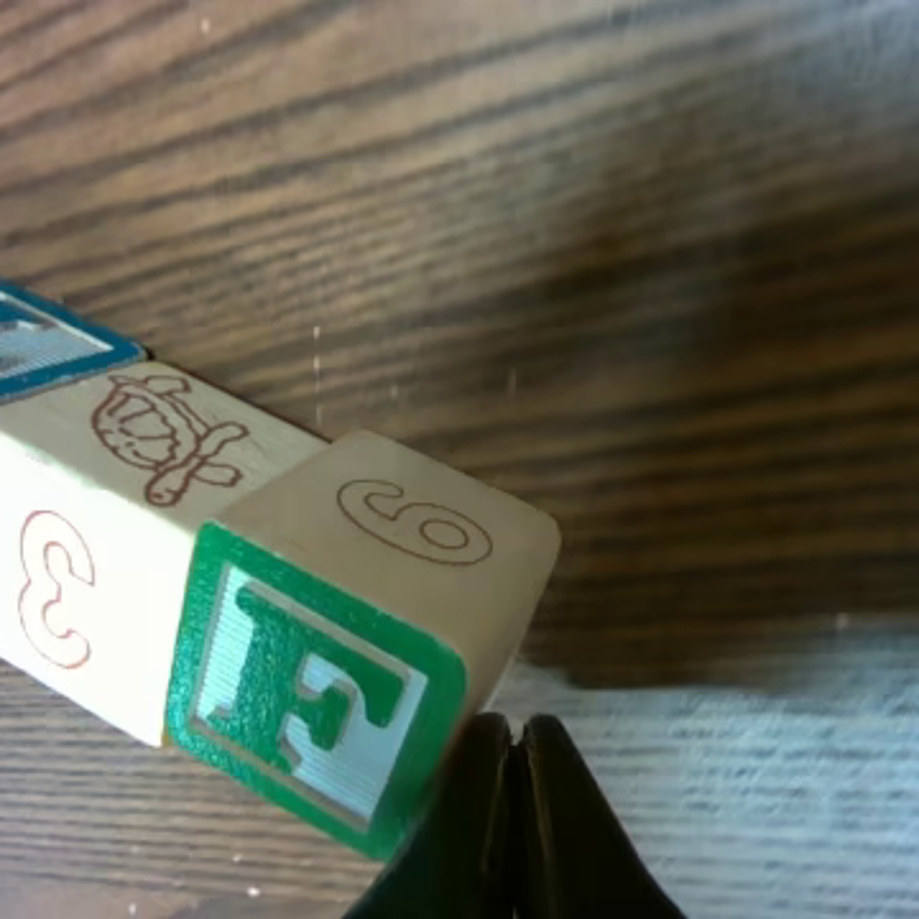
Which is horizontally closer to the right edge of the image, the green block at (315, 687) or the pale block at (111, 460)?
the green block

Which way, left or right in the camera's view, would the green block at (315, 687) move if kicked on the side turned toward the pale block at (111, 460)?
right

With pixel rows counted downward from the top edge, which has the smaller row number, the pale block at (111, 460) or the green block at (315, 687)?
the pale block

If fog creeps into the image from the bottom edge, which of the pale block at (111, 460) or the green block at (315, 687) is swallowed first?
the green block

